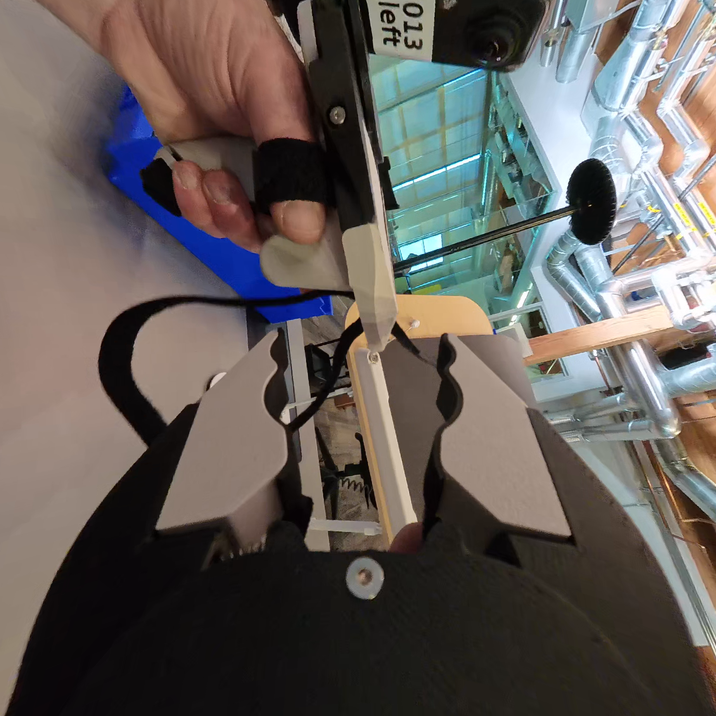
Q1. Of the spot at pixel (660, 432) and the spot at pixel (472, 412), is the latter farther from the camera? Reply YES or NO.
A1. NO

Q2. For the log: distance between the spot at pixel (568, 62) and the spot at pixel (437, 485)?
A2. 439.3 centimetres

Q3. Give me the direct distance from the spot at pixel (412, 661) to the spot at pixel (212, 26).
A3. 19.2 centimetres

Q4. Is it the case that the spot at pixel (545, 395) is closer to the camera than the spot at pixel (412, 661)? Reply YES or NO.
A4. NO

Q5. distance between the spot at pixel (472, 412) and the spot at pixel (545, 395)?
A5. 411.9 centimetres

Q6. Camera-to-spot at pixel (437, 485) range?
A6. 7.1 centimetres

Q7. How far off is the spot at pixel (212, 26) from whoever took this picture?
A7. 12.0 centimetres

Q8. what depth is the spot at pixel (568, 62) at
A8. 289.9 centimetres

